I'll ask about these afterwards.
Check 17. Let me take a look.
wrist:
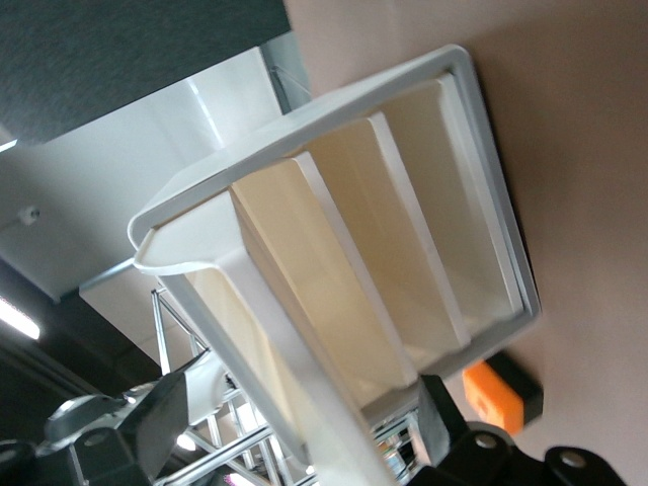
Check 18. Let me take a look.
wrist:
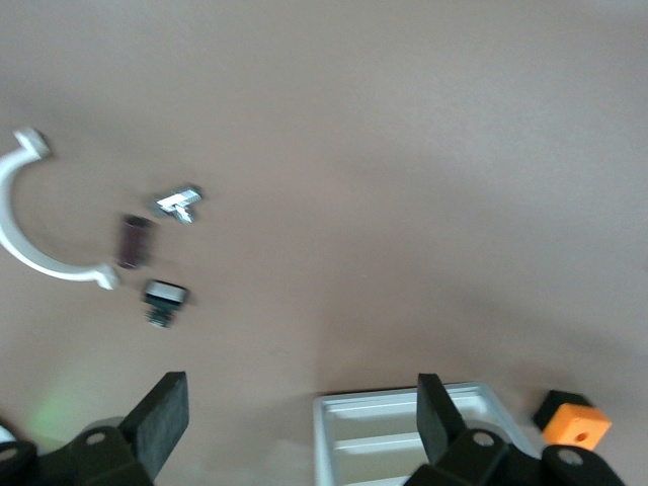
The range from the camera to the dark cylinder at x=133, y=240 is 475mm.
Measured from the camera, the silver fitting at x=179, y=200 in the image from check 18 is 465mm away.
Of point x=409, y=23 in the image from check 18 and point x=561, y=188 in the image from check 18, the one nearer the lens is point x=409, y=23 in the image from check 18.
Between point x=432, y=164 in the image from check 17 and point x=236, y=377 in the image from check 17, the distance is 257mm.
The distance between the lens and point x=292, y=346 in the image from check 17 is 216mm.
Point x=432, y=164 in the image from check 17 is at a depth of 364mm.
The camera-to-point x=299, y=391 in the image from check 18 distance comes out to 623mm.
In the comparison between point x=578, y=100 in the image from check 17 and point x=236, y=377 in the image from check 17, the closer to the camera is point x=578, y=100 in the image from check 17.
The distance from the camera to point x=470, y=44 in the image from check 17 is 309mm.
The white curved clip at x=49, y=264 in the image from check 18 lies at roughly 487mm from the camera.
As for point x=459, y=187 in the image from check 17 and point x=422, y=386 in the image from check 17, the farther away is point x=459, y=187 in the image from check 17.
